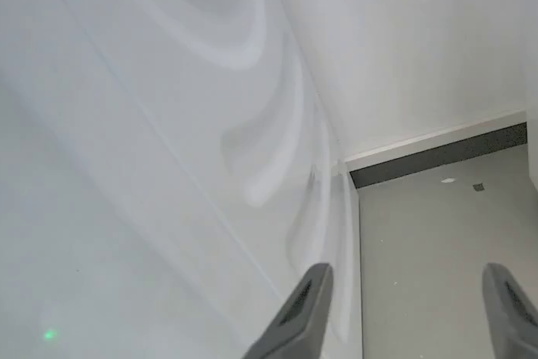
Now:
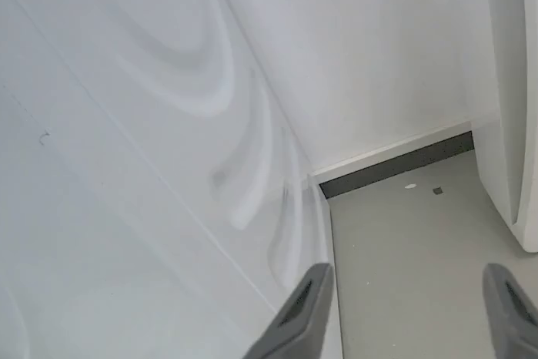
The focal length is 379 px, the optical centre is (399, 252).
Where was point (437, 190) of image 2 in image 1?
[478, 187]
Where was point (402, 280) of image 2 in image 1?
[435, 282]
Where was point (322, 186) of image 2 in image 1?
[353, 174]
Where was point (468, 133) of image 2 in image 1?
[521, 125]
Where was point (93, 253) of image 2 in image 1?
[53, 220]
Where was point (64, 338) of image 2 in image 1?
[27, 326]
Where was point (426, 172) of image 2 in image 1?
[468, 166]
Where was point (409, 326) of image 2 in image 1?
[440, 336]
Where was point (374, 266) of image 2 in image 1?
[404, 265]
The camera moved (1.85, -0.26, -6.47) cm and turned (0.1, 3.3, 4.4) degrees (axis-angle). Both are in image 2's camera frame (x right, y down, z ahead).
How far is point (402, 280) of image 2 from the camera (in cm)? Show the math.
Same point in image 1: (435, 282)
Lens distortion: small
Corrected for the turn = (435, 282) rotated by (-0.1, -3.3, -4.4) degrees = (415, 281)
Disparity in x = 415 - 402 = 13 px
Pixels from centre = 415 - 399 = 16 px
Depth = (focal length · move right - pixels from centre · move ahead) / disparity = (379 · 1.85 - 16 · (-6.47)) / 13 = (701.15 - (-103.52)) / 13 = 804.67 / 13 = 61.9 cm
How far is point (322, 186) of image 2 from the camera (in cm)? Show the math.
Same point in image 1: (353, 174)
Lens distortion: small
Corrected for the turn = (353, 174) rotated by (-0.1, -3.3, -4.4) degrees = (325, 179)
Disparity in y = 179 - 186 = -7 px, too small to triangulate
Estimated depth ≈ 81.3 cm
